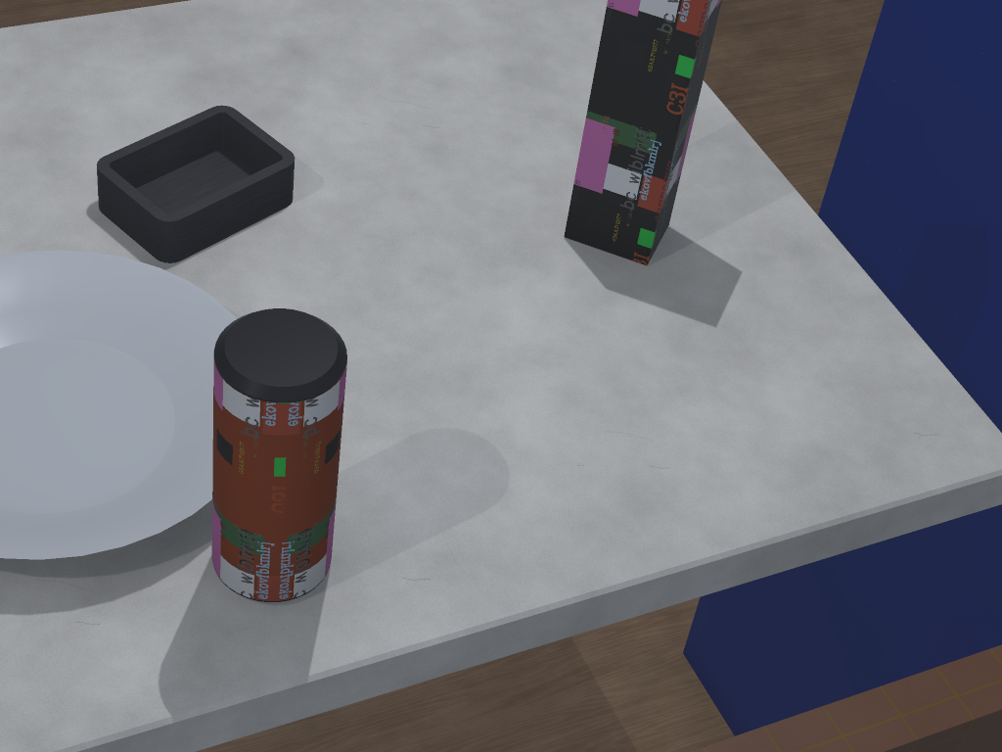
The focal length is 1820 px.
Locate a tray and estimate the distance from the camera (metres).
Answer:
[195,183], 0.995 metres

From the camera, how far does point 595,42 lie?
3.749ft

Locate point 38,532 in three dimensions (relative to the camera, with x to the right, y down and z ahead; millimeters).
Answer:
(-203, 69, 801)

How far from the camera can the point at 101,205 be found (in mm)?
969

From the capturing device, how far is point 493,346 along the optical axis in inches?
36.82

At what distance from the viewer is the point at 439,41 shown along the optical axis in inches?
44.23

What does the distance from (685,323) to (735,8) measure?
2068mm

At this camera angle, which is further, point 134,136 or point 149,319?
point 134,136

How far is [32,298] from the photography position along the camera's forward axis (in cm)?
90.2

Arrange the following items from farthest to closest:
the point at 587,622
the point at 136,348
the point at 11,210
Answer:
the point at 11,210
the point at 136,348
the point at 587,622

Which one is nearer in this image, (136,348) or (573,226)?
(136,348)

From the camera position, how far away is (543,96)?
1.095 m

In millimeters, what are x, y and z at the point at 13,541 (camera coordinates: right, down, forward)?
(-211, 72, 787)

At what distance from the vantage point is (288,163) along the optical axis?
97.6 centimetres

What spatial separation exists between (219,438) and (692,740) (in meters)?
1.266

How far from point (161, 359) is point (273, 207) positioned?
0.437ft

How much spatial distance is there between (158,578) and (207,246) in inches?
8.81

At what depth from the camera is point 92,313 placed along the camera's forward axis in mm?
904
